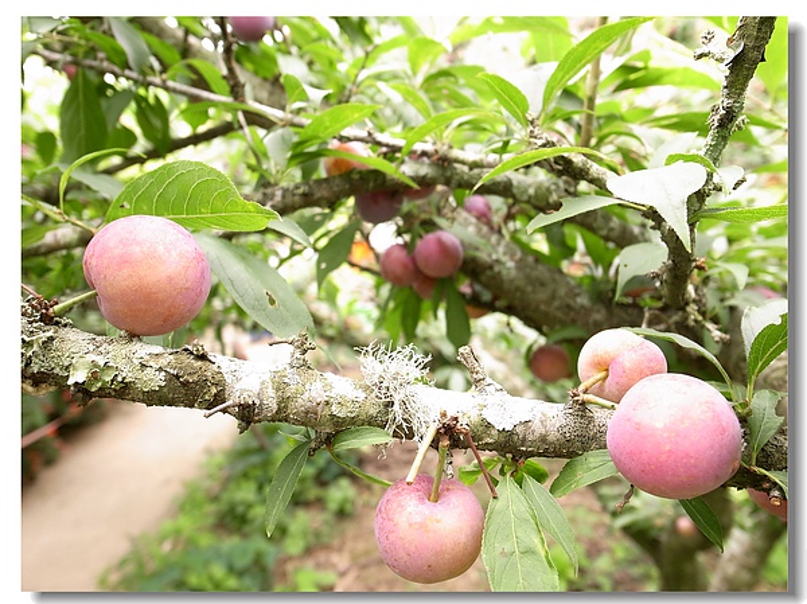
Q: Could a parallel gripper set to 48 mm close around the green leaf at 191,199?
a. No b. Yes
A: b.
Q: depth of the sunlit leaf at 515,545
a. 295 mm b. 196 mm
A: a.
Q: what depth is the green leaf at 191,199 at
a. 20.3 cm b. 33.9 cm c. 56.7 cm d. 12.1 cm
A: b.
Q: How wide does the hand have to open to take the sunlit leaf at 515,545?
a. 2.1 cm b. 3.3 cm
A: a.
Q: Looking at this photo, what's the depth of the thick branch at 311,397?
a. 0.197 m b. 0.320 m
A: b.
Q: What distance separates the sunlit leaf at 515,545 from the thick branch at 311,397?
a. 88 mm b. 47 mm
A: a.
